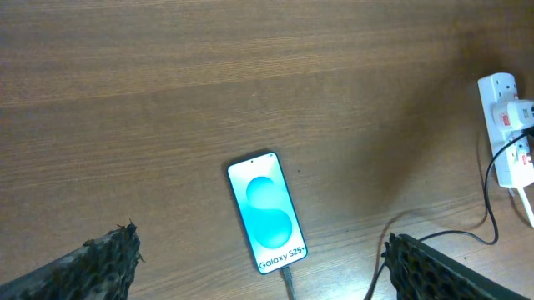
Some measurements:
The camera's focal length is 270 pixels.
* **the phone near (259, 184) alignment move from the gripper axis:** Left 0.012 meters and down 0.135 meters.
